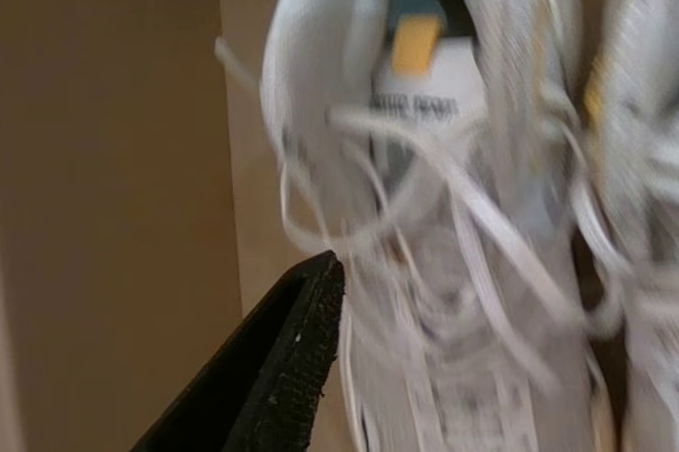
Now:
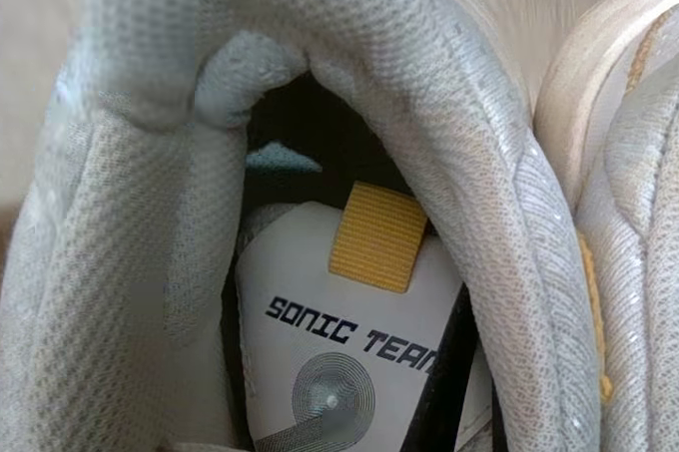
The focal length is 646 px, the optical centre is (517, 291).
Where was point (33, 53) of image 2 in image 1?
out of view
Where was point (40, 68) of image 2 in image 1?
out of view
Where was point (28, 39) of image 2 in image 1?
out of view
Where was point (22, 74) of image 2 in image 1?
out of view
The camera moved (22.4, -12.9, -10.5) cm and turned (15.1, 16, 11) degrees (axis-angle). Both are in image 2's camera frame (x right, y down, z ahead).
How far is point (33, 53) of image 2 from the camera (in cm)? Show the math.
Same point in image 1: out of view, so can't triangulate
Depth ≈ 41.8 cm
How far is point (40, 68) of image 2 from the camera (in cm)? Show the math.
Same point in image 1: out of view, so can't triangulate
Depth ≈ 41.8 cm
